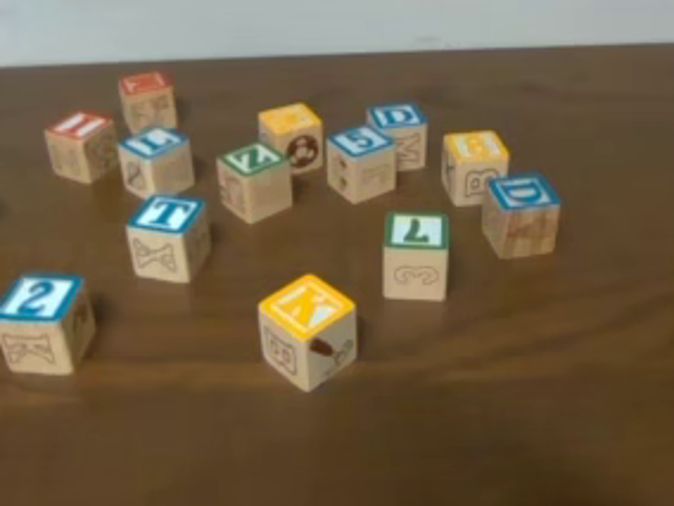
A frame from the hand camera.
Which way along the image's horizontal axis does the plain yellow-faced cube at [473, 162] need to go to meet the block at [309, 343]? Reply with left or right. left
To put the plain yellow-faced cube at [473, 162] at the block at [309, 343], which way in the frame must it move? Answer with up or down. down
Is a finger opening of 60 mm too small for the block at [309, 343]? no
Quick check: is the plain yellow-faced cube at [473, 162] narrow enough for fingers that open to 20 mm? no
